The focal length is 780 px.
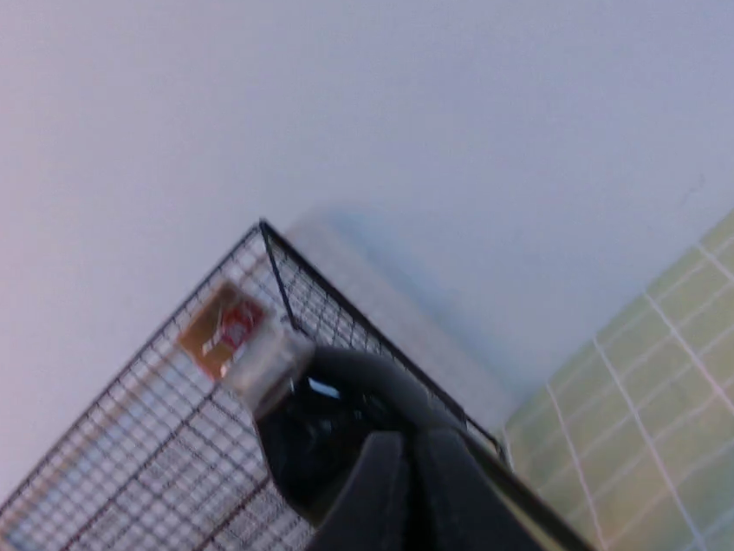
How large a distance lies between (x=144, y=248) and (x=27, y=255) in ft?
0.273

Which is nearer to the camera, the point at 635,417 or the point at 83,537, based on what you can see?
the point at 635,417

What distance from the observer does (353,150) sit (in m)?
0.555

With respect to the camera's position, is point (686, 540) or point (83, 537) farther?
point (83, 537)

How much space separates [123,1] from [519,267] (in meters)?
0.329

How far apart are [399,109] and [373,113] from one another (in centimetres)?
1.9

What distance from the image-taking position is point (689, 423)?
0.448m

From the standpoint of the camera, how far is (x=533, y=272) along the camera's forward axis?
1.937ft

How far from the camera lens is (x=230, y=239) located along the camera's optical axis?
575mm

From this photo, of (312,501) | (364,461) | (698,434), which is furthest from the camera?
(698,434)

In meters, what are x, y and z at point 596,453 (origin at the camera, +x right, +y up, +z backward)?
(0.147, -0.114, -0.499)

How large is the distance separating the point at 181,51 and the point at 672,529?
1.365ft

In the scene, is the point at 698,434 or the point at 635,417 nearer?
the point at 698,434

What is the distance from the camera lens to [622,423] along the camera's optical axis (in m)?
0.499

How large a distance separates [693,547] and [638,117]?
298 mm

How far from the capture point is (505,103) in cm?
54.6

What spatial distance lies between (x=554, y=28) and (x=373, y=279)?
0.217m

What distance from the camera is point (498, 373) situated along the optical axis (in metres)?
0.619

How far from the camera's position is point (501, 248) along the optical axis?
583 millimetres

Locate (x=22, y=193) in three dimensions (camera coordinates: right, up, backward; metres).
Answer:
(-0.240, 0.057, -0.559)

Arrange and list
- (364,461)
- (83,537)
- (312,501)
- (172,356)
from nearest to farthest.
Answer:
(364,461), (312,501), (172,356), (83,537)

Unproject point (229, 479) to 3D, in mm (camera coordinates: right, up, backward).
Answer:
(-112, -165, -639)

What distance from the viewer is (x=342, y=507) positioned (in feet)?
0.299
